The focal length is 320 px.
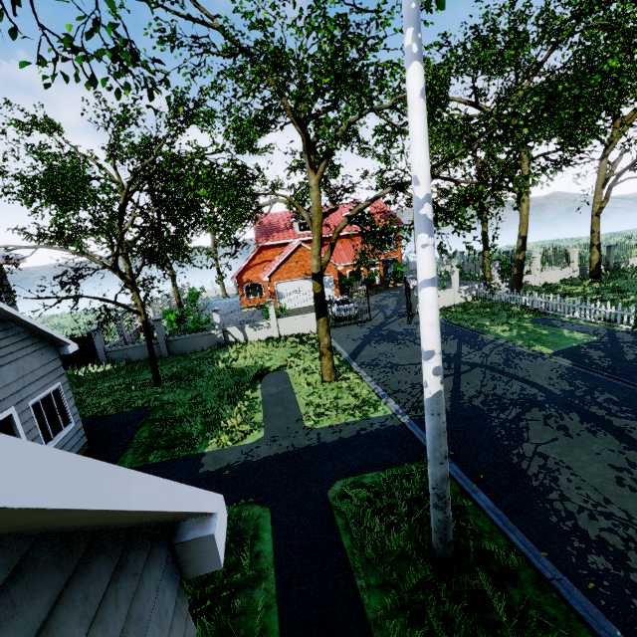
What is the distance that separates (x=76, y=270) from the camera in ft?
40.8

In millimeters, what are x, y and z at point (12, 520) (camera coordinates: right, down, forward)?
(-754, 497, 785)

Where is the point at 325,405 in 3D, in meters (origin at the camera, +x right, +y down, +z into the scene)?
(0.25, 2.95, 10.80)

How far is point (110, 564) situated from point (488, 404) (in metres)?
10.3

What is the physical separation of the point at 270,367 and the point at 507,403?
9563 mm

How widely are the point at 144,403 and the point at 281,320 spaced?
921 centimetres

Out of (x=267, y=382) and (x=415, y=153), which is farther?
(x=267, y=382)

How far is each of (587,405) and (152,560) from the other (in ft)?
36.6

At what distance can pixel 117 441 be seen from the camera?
998 centimetres

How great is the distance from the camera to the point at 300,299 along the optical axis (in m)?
27.9

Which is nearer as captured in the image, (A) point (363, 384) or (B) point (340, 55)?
(B) point (340, 55)

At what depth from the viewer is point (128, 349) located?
18547 millimetres

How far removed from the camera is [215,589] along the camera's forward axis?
5188mm

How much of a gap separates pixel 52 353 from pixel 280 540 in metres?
8.03

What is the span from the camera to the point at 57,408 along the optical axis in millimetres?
8812

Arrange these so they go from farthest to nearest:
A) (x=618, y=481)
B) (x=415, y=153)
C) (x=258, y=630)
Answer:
(x=618, y=481), (x=258, y=630), (x=415, y=153)

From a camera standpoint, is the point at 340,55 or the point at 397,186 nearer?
the point at 340,55

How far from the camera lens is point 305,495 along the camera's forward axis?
6.96 meters

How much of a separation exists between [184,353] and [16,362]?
11.7 metres

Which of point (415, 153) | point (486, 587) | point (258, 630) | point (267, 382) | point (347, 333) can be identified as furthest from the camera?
point (347, 333)

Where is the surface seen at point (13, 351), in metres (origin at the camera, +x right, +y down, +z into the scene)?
(-7.29, 0.80, 7.61)

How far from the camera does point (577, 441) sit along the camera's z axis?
762 cm

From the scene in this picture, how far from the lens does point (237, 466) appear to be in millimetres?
8172
